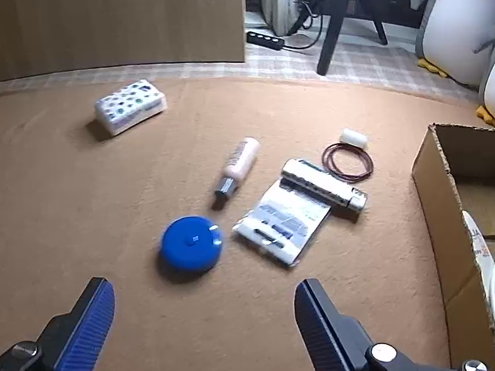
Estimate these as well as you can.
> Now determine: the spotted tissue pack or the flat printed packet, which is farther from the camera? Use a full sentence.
Of the two, the spotted tissue pack and the flat printed packet, the farther is the spotted tissue pack.
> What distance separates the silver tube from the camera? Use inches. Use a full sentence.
The distance from the camera to the silver tube is 11.5 inches.
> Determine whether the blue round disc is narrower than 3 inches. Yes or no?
Yes
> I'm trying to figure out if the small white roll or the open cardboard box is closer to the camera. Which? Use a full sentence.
For the small white roll versus the open cardboard box, closer to the camera is the open cardboard box.
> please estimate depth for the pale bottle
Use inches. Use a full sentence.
The camera is separated from the pale bottle by 12.4 inches.
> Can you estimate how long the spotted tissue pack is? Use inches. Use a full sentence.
In the real world, the longest dimension of the spotted tissue pack is about 3.2 inches.
